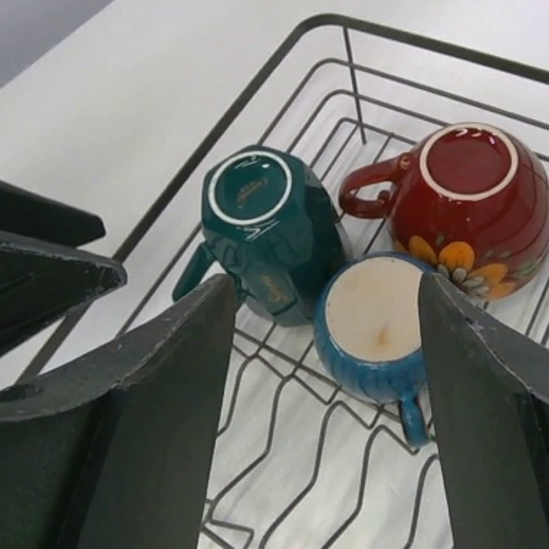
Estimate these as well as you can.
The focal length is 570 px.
Rotate this image 180 degrees: would the red patterned cup seen at (469,207) then appear higher than the dark-blue cup seen at (365,319)?
no
Which direction should a lid resting on the teal mug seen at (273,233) be shifted in the image to cover the red patterned cup seen at (469,207) instead, right or left?
right
Someone behind the camera is looking at the dark-blue cup seen at (365,319). Which way should they turn their head to see the teal mug, right or left?
left
If you rotated the image a full 360 degrees, which side of the dark-blue cup seen at (365,319) would the red patterned cup seen at (469,207) be on, left or right?
right
